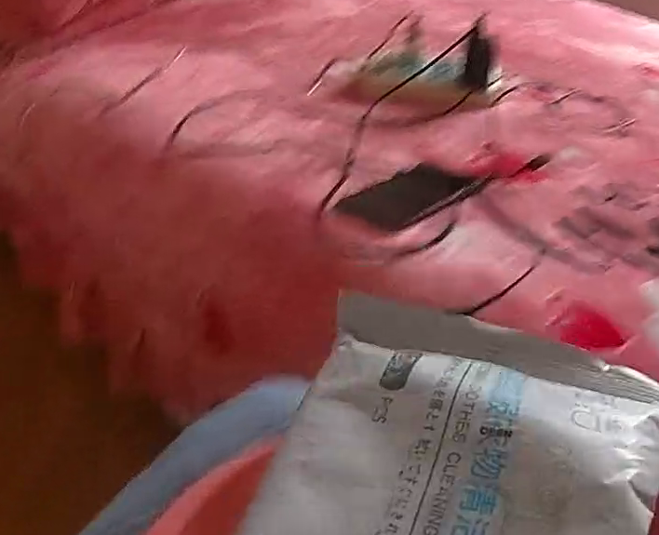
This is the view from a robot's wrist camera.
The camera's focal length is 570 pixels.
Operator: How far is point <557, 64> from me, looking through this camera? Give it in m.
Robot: ~0.850 m.
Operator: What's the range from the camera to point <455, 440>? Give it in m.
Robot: ~0.107 m.
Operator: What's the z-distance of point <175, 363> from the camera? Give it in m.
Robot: ~0.568 m.
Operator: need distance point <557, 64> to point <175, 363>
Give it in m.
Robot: ~0.735 m.
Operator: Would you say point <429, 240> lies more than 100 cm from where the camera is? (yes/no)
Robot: No.
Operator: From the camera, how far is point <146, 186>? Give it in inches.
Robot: ~22.4 in.
